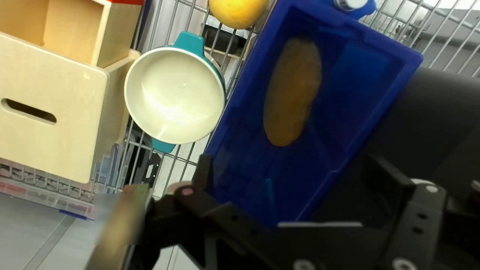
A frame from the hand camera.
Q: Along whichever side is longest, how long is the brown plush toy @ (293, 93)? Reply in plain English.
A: The physical length of the brown plush toy @ (293, 93) comes to roughly 132 mm.
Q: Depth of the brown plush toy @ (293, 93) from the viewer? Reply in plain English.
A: The brown plush toy @ (293, 93) appears at a camera distance of 327 mm.
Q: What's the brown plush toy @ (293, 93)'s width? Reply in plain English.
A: The brown plush toy @ (293, 93) is roughly 58 mm across.
